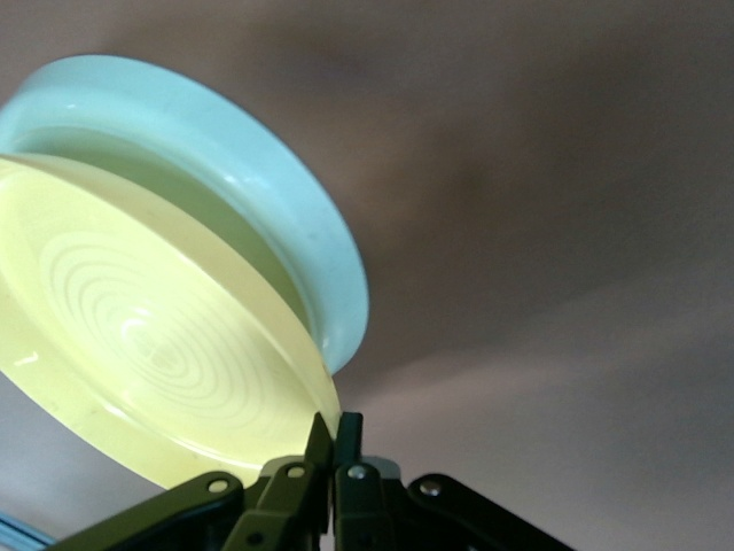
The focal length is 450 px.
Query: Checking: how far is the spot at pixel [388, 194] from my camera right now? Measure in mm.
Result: 152 millimetres
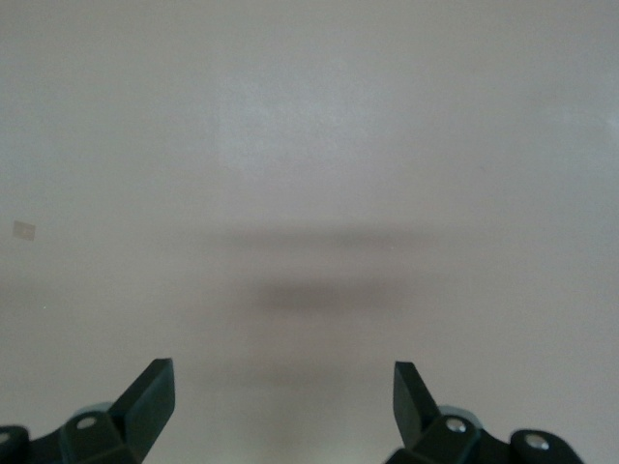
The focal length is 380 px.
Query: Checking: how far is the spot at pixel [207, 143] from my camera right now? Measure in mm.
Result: 513 millimetres
